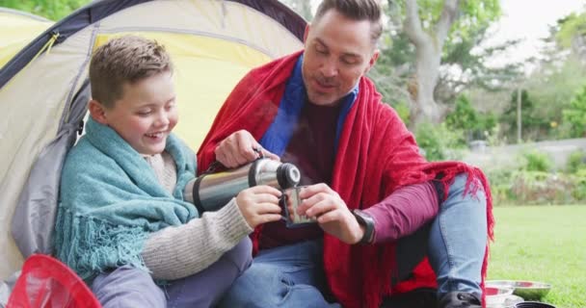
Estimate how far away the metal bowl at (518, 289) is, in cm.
244.9
